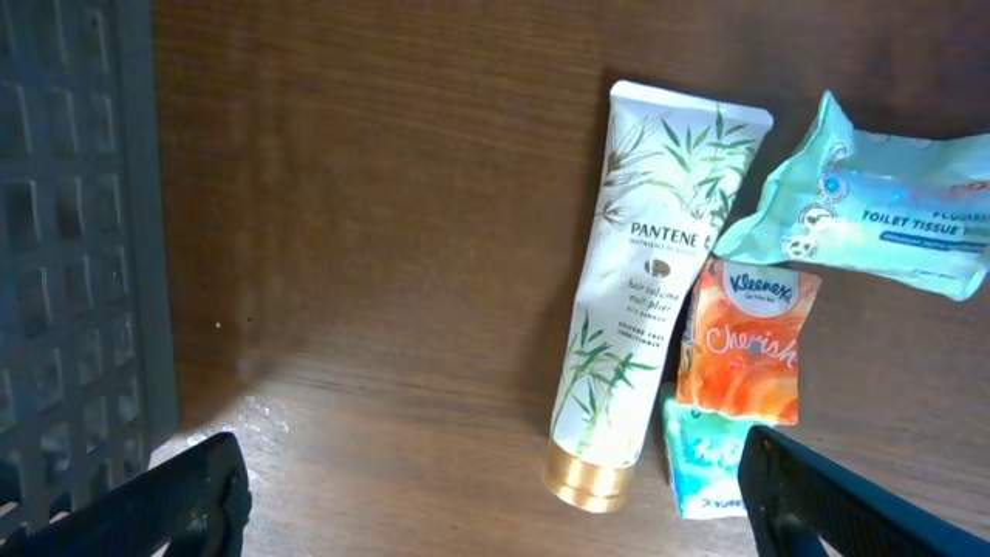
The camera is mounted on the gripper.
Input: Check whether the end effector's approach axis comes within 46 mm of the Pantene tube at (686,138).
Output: nope
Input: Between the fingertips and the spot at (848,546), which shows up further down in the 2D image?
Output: the spot at (848,546)
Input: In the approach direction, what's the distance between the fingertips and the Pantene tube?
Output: approximately 169 mm
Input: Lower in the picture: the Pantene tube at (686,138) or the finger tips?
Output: the finger tips
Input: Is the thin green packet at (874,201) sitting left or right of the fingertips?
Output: right
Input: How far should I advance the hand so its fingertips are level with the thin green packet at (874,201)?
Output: approximately 133 mm
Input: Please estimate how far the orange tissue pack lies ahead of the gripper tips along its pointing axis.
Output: approximately 139 mm
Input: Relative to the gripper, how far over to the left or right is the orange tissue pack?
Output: right: 122 mm
